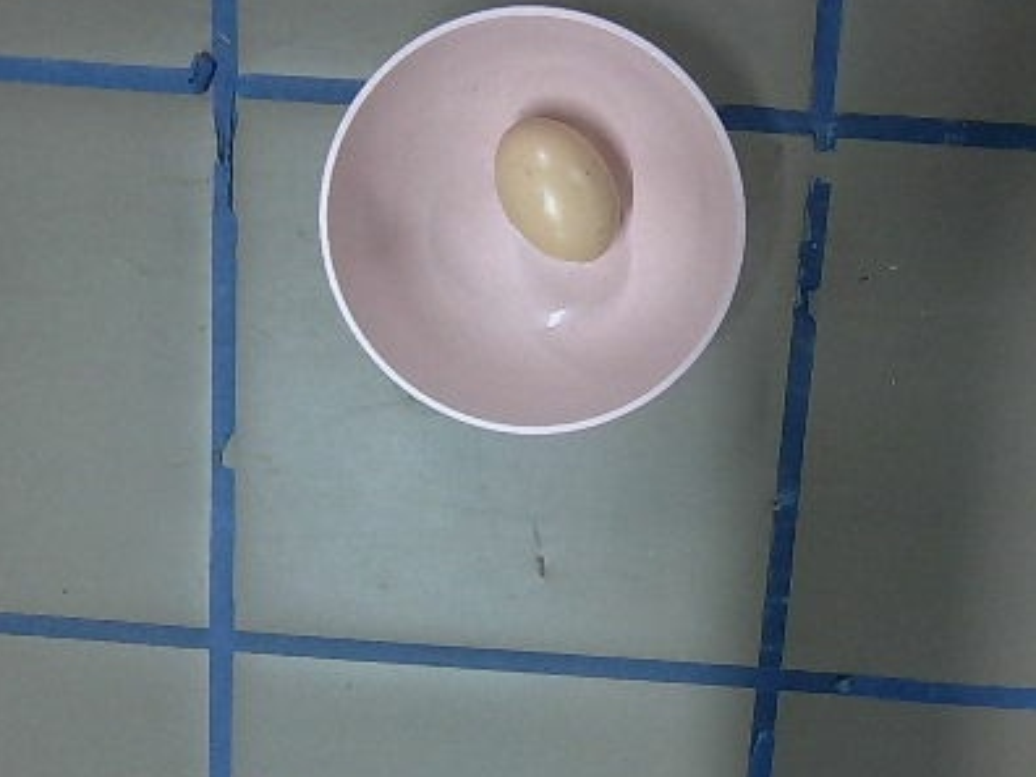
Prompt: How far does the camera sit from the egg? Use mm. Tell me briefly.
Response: The z-distance from the camera to the egg is 445mm.

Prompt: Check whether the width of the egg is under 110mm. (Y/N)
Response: Y

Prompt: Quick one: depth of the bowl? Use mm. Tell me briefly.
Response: The camera sees the bowl at a depth of 484mm.

